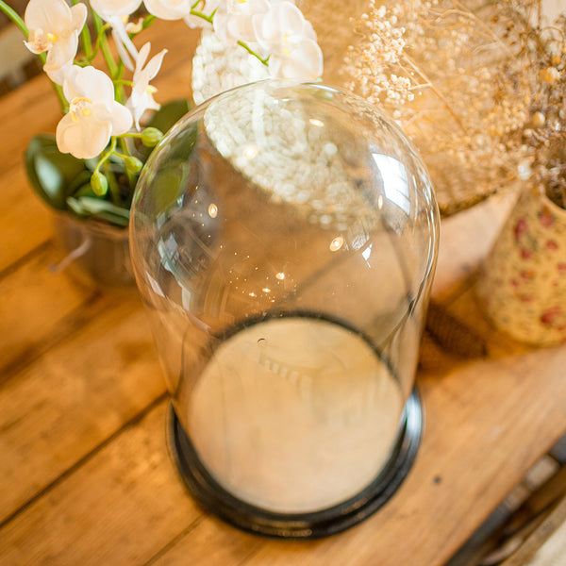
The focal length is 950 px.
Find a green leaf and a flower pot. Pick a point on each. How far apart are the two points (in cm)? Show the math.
Green leaf: pixel (51, 171), depth ≈ 94.5 cm
Flower pot: pixel (93, 251), depth ≈ 99.0 cm
Offset in the image plane ≈ 8.5 cm
Depth offset = 99.0 - 94.5 = 4.5 cm
Distance = sqrt(offset in the image plane^2 + depth offset^2) = sqrt(8.5^2 + 4.5^2) = 9.6 cm
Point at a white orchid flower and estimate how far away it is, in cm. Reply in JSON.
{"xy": [90, 113], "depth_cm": 75.2}
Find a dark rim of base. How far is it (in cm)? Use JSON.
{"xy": [298, 520], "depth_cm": 92.2}
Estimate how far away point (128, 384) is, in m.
1.02
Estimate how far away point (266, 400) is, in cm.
95.0
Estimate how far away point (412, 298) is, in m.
0.92
